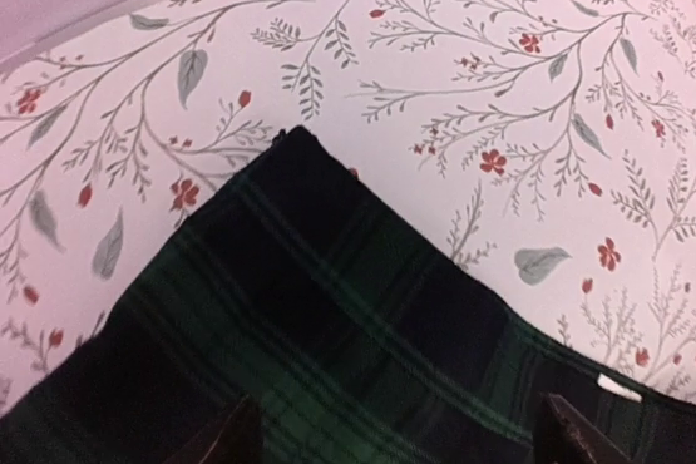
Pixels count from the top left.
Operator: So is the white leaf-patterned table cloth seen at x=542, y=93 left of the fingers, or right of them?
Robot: Right
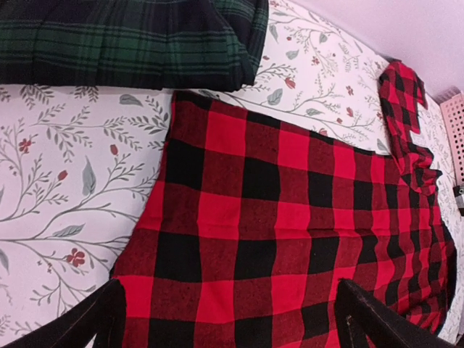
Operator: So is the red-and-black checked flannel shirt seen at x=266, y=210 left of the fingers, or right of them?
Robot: Right
